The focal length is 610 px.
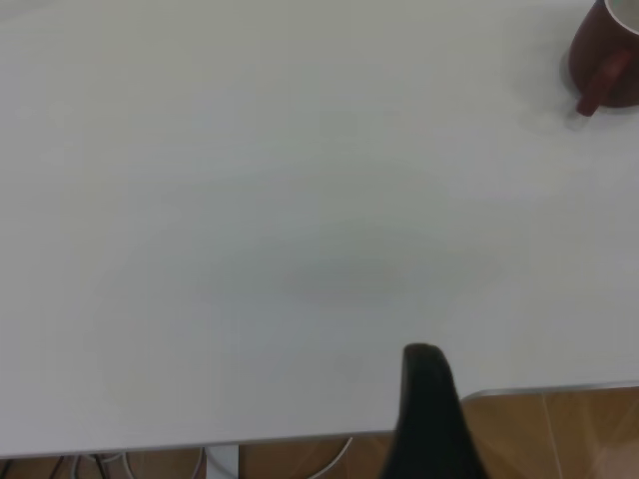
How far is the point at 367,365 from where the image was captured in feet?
1.516

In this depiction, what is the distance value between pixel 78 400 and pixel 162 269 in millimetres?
116

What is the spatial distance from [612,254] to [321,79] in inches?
11.75

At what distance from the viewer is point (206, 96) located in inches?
22.58

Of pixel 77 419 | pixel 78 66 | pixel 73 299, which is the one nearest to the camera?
pixel 77 419

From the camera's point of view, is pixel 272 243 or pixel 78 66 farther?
pixel 78 66

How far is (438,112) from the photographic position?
0.561 metres

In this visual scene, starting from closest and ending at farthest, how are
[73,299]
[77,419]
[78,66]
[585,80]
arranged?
1. [77,419]
2. [73,299]
3. [585,80]
4. [78,66]

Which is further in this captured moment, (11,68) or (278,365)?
(11,68)

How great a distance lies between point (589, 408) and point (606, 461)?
0.322ft

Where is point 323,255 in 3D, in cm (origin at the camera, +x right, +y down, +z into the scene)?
(-0.2, 0.8, 50.4)

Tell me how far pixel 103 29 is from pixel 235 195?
0.773ft

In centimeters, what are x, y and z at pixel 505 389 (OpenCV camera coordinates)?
(13.3, 10.6, 45.7)

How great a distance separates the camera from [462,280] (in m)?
0.492

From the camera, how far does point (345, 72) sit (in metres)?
0.582

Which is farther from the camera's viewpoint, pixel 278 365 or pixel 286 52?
pixel 286 52

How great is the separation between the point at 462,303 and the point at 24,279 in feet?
1.157

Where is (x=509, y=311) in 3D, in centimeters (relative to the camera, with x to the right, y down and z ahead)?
(14.4, 5.1, 48.1)

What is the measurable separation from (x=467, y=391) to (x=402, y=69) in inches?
12.02

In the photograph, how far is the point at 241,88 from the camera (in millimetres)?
577

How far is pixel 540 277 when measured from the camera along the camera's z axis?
19.38 inches

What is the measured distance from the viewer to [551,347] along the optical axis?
46.8cm

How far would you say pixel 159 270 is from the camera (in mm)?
500
